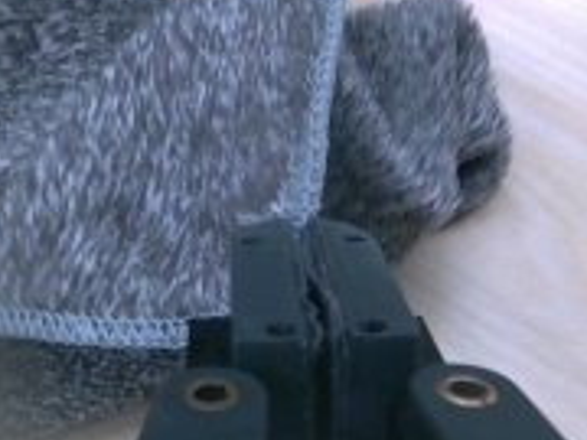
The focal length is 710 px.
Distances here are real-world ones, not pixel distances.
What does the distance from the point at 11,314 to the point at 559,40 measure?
0.181m

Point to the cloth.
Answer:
[86,122]

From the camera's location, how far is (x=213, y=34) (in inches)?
7.09

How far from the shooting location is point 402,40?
0.170m

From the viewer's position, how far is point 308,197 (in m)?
0.139

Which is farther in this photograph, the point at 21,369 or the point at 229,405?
the point at 21,369

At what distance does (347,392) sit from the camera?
7.6 cm

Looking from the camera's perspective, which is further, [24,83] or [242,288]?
[24,83]

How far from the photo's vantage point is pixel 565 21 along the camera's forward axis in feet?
0.752

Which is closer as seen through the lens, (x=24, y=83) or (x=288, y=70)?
(x=288, y=70)

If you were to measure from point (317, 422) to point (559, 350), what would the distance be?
0.344 feet

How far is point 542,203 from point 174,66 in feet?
0.333

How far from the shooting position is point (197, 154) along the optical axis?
0.529 ft

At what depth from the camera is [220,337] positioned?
8.5 cm

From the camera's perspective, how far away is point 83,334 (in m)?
0.121

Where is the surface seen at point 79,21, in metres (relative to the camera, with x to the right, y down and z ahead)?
(-0.064, -0.059, 0.207)

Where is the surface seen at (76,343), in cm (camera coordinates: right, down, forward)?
(-3.8, 2.2, 12.2)

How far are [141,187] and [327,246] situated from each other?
0.071 metres
